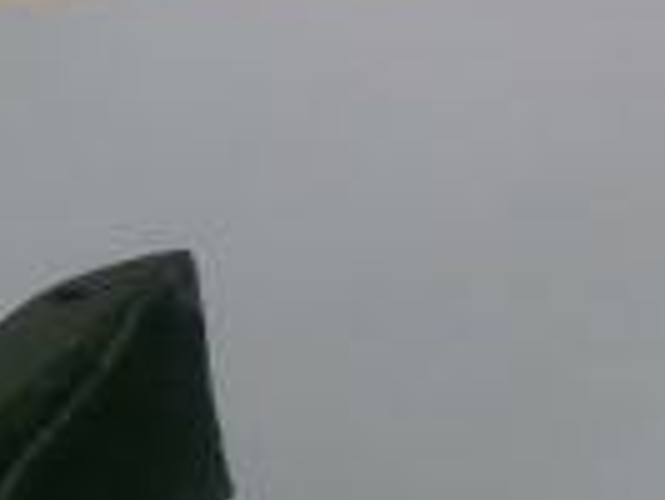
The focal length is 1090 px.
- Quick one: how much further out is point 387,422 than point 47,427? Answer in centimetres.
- about 16.5 centimeters
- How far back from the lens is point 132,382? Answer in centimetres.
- about 8.4 centimeters
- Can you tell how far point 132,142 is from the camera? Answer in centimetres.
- about 33.9 centimeters
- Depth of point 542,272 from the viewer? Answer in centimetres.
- about 27.7 centimeters
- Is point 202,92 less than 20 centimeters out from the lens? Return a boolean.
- false
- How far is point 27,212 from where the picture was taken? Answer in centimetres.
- about 31.2 centimeters
